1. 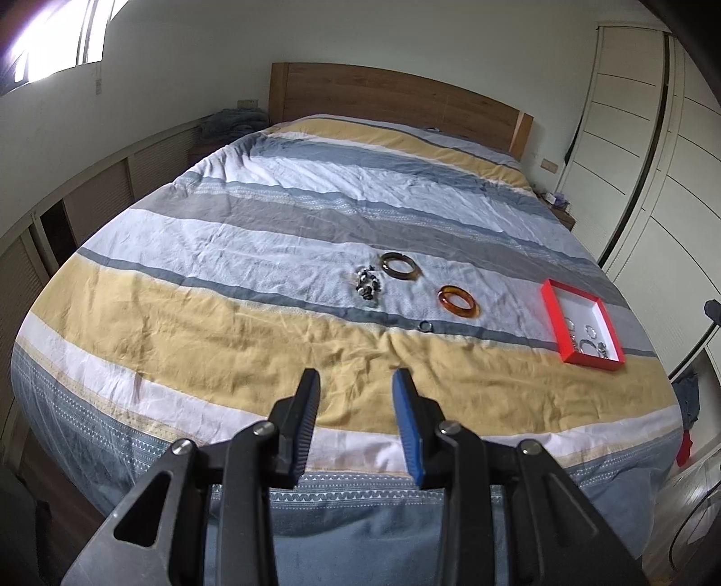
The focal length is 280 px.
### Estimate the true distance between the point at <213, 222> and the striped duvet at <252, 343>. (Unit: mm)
Taking depth into account, the point at <213, 222> and the striped duvet at <252, 343> are 349 millimeters apart.

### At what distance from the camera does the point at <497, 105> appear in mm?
From the lens, the point at <497, 105> is about 1371 millimeters away.

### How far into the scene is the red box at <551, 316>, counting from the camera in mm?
The range from the camera to the red box at <551, 316> is 485 millimeters.

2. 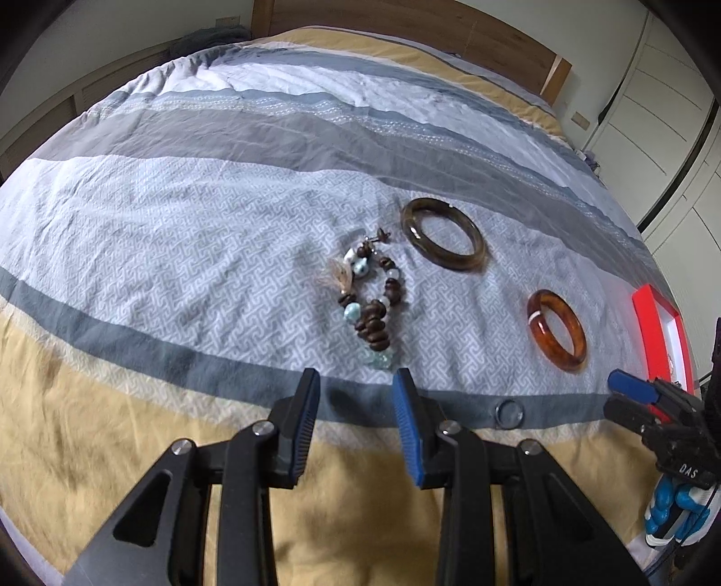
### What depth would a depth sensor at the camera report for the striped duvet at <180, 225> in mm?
In camera coordinates, the striped duvet at <180, 225> has a depth of 163 millimeters.

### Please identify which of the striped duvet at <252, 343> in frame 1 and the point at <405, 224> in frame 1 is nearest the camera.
The striped duvet at <252, 343> in frame 1 and the point at <405, 224> in frame 1 differ in depth, and the closer of them is the striped duvet at <252, 343> in frame 1.

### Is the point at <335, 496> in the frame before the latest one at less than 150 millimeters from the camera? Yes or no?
No

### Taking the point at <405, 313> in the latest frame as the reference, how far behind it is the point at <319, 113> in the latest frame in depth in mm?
From the camera, the point at <319, 113> in the latest frame is more distant than the point at <405, 313> in the latest frame by 148 millimeters.

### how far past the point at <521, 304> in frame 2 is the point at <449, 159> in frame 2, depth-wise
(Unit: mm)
Taking the point at <521, 304> in frame 2 as the reference, the point at <449, 159> in frame 2 is farther away by 112 millimeters.

